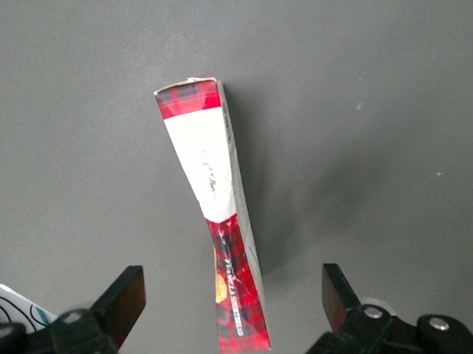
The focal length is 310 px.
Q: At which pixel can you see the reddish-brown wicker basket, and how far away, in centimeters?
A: no reddish-brown wicker basket in this image
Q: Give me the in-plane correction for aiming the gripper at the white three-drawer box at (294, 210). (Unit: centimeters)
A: no white three-drawer box in view
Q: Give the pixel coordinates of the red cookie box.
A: (216, 212)
